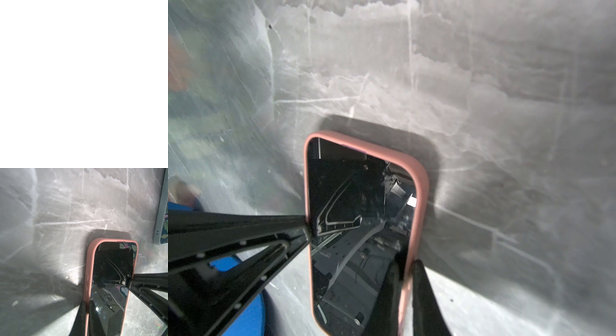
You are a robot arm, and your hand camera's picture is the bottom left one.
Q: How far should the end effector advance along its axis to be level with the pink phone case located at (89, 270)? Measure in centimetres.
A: 1.1 centimetres
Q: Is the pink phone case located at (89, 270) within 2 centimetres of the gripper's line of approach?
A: no
